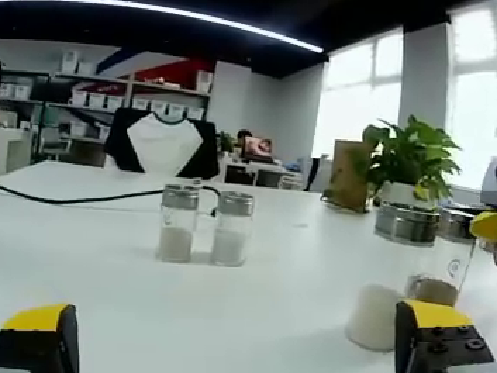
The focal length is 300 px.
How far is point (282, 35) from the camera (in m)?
3.72
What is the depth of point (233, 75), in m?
5.16
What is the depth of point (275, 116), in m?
5.43
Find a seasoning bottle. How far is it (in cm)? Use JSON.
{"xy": [237, 204], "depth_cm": 35.6}
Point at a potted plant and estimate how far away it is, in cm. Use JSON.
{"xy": [413, 159], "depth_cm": 83.6}
